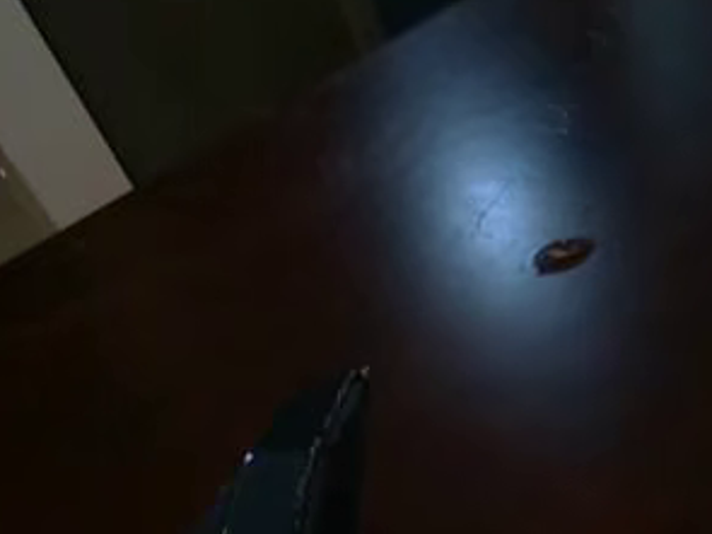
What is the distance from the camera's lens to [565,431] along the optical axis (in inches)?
13.37

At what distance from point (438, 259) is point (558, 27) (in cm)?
19.6

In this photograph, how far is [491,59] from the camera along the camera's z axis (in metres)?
0.550

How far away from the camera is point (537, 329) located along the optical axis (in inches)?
15.04

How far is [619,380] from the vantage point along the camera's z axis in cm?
34.8

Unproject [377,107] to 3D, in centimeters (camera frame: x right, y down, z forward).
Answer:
(1.3, -8.8, 54.8)

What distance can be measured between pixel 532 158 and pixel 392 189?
2.79 inches

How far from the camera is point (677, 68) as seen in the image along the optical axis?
0.483 metres

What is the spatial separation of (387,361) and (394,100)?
0.656 ft

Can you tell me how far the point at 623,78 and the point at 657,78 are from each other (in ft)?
0.060

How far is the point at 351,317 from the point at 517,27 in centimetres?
23.4

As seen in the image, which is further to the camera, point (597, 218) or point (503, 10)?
point (503, 10)

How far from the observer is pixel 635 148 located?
447mm

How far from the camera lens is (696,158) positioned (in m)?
0.426

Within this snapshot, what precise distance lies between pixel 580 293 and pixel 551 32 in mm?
218

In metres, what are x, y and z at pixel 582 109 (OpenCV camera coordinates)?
(0.114, -0.079, 0.484)

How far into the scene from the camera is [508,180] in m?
0.460

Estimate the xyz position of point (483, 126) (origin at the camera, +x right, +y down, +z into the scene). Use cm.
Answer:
(6.6, -7.2, 50.2)

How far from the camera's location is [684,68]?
48.1 centimetres

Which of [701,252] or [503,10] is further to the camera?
[503,10]
